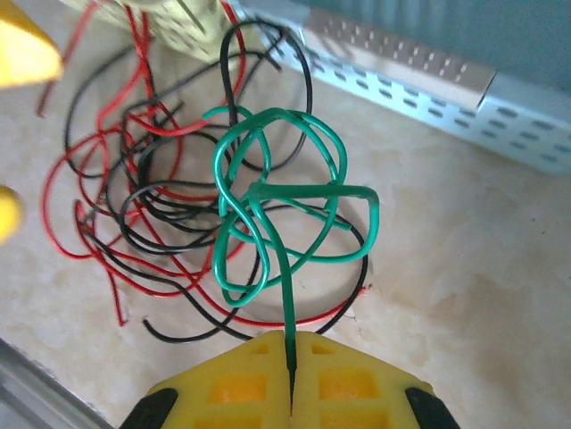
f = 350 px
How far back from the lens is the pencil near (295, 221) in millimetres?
Not found.

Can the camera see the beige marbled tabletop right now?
Yes.

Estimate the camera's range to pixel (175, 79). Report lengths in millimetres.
267

